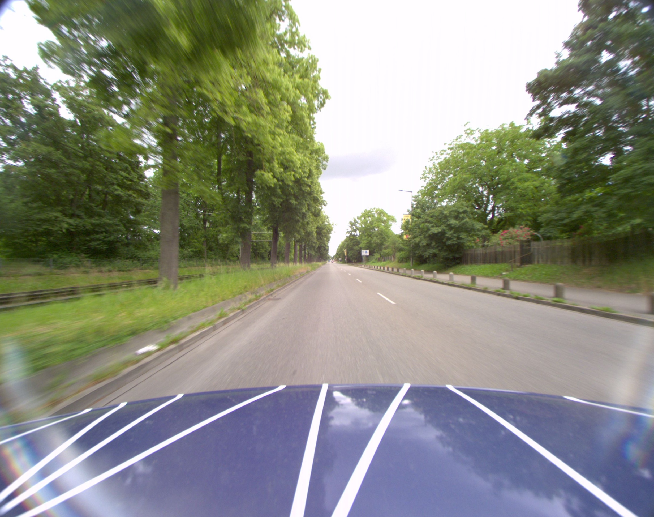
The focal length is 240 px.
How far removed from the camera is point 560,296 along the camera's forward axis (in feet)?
27.3

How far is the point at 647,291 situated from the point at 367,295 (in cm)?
999

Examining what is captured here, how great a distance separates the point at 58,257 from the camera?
685 inches

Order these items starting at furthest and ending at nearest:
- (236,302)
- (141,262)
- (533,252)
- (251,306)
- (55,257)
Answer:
(141,262) → (55,257) → (533,252) → (251,306) → (236,302)

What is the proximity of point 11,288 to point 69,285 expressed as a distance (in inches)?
99.2

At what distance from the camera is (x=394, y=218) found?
250 feet

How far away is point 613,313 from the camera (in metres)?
6.69

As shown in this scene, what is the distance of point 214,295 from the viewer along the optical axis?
7.35 metres

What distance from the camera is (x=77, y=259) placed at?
1838cm

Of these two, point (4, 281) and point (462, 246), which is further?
point (462, 246)

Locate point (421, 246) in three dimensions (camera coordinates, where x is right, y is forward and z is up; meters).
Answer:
(10.60, 27.02, 1.29)

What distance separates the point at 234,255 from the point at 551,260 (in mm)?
48160

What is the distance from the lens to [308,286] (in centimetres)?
1621

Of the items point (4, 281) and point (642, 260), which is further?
point (4, 281)

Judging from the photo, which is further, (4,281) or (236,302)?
(4,281)

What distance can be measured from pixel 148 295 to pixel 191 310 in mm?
1926

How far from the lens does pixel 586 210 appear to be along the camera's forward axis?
33.4ft

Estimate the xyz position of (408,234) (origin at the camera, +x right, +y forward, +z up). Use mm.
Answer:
(10435, 30851, 2985)

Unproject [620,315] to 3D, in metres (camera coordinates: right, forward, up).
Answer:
(7.87, 6.46, -1.52)

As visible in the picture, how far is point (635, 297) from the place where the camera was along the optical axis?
8.86 meters

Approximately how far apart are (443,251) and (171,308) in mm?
23760

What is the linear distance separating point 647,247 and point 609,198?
2.73 meters

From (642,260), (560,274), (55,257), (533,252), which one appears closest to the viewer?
(642,260)
